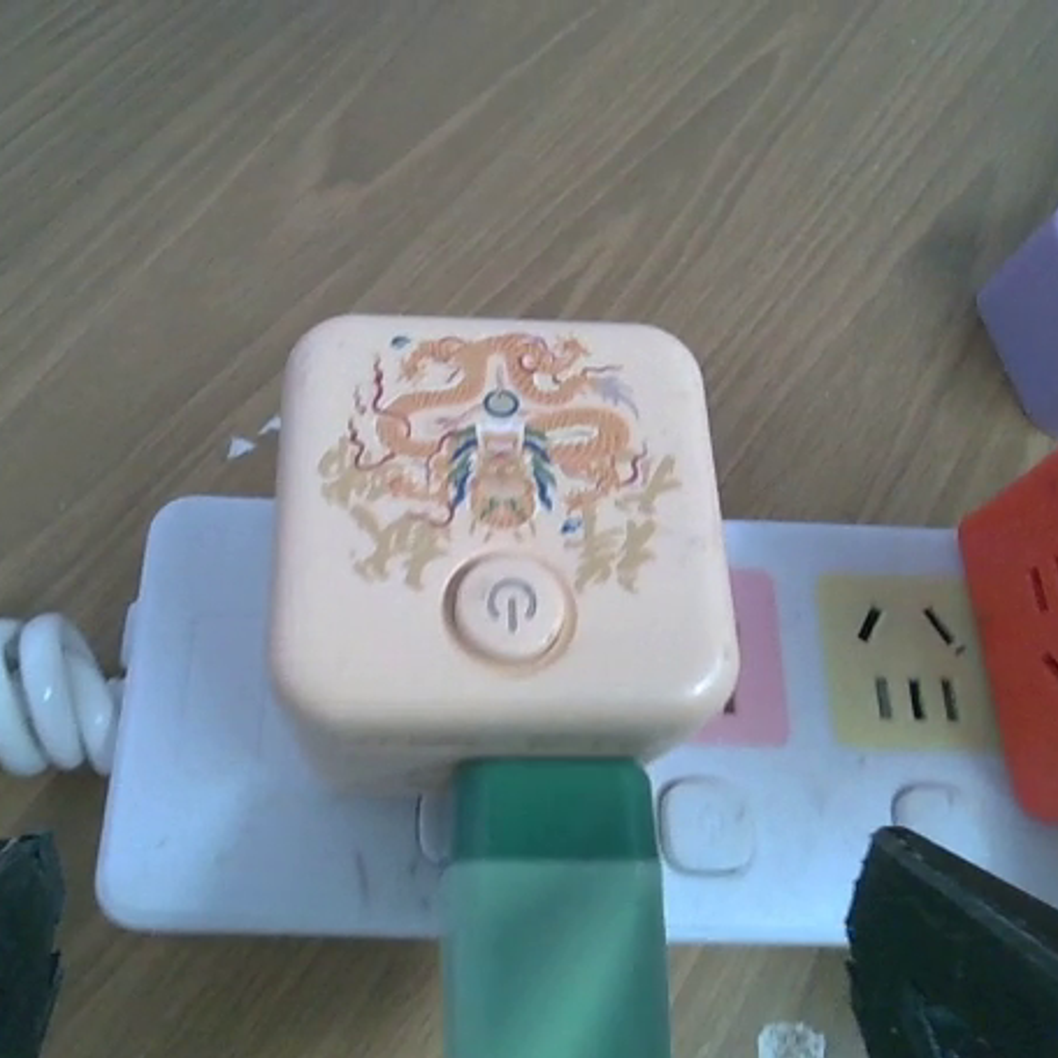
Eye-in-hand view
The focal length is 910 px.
After mirroring the image horizontally, which of the two has the smaller x coordinate, the cream cube socket or the white power strip?
A) the white power strip B) the cream cube socket
=> B)
Hit the white power strip sideways toward the farthest side edge of the frame. Which way is that, left or right?
A) right B) left
=> A)
